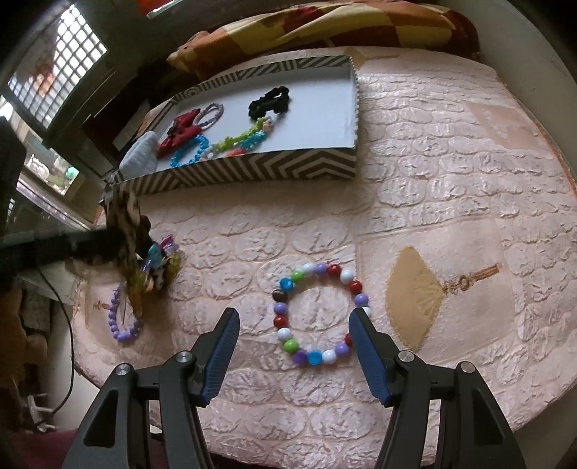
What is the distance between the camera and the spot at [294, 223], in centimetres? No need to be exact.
17
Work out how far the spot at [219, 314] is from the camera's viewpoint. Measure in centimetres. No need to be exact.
16
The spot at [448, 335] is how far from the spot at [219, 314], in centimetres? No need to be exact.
16
